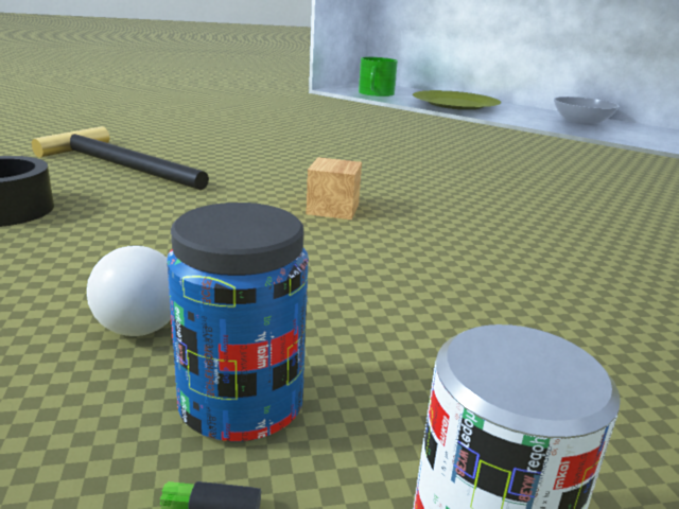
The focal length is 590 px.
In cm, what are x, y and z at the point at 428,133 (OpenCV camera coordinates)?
(16.9, -23.2, 112.0)

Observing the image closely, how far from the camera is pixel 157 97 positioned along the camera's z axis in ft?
4.229

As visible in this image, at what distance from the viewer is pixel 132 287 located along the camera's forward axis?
40.5 cm

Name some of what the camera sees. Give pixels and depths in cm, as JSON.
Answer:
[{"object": "plug", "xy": [209, 496], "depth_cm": 29.5}, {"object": "ball", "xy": [131, 291], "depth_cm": 40.5}, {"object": "hammer", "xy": [118, 156], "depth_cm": 80.5}, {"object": "jar", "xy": [238, 318], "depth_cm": 30.6}]

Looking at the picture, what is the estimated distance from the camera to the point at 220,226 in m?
0.320

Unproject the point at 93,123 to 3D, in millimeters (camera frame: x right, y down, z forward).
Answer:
(-434, -231, 1037)

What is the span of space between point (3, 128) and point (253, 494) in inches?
35.65

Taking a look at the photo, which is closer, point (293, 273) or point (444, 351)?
point (444, 351)

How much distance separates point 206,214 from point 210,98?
1.053m

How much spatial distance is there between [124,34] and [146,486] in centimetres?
254.1

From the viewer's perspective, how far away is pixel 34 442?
13.32 inches

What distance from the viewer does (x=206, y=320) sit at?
1.011 feet

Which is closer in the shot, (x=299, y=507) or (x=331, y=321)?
(x=299, y=507)

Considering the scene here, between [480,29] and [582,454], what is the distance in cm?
136.4

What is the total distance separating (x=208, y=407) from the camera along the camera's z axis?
0.333 meters

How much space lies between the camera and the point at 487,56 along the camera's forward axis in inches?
55.99

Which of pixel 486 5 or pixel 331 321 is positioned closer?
pixel 331 321

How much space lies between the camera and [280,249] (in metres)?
0.304
